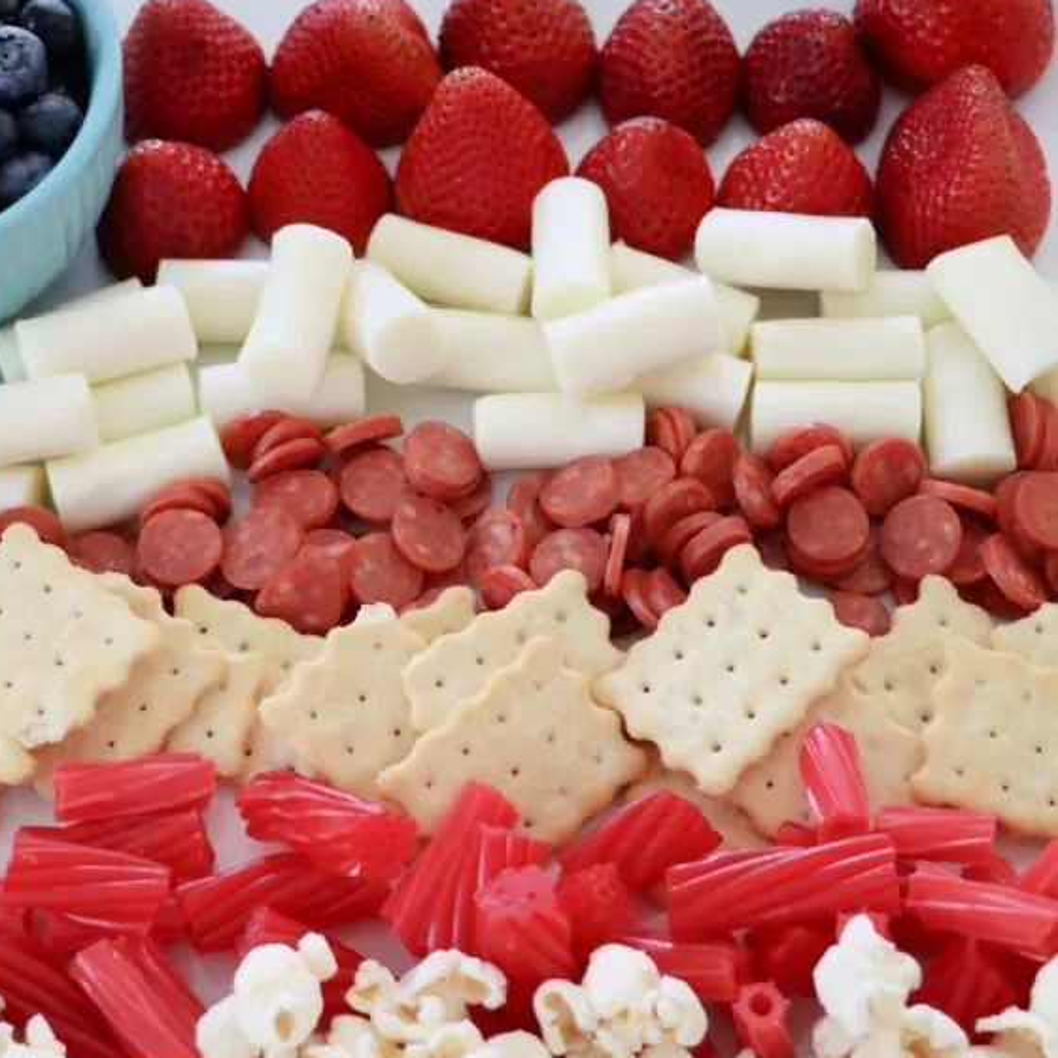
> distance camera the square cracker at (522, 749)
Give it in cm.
about 64.5 cm
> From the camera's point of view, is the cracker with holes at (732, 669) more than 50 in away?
nope
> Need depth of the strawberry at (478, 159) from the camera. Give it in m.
about 0.712 m
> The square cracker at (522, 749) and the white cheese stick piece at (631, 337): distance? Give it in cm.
about 9.9 cm
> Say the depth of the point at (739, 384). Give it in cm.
about 69.2 cm
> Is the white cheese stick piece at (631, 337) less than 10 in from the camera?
nope
